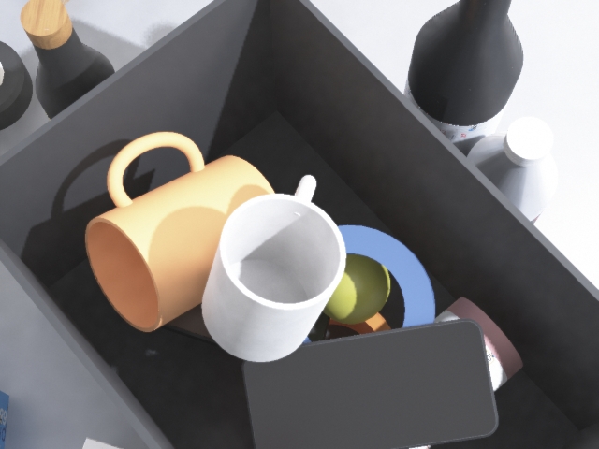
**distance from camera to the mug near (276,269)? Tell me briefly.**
About 64.2 centimetres.

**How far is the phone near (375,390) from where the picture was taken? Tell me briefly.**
63.1 centimetres from the camera.

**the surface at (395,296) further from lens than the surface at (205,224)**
yes

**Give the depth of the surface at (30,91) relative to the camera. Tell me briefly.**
Estimated at 85.2 centimetres.

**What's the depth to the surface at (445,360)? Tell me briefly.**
Around 62.8 centimetres.

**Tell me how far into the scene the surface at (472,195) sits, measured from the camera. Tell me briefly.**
It's about 62.2 centimetres away.

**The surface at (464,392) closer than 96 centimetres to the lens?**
yes

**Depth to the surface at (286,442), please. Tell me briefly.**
It's about 63.3 centimetres away.

